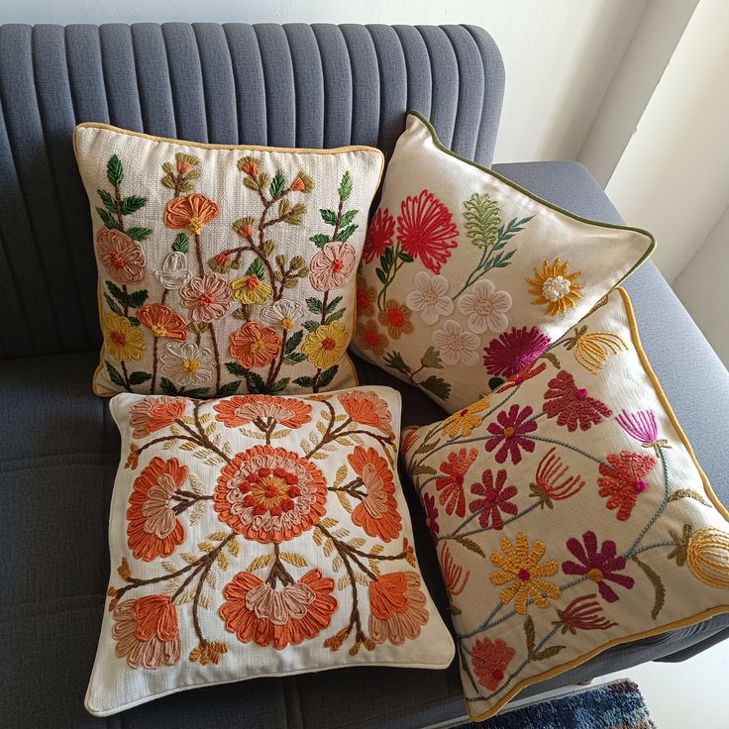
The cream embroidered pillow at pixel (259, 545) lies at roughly 4.0 feet from the camera.
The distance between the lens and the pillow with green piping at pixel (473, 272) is 4.4 feet.
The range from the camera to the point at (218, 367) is 4.5 feet.
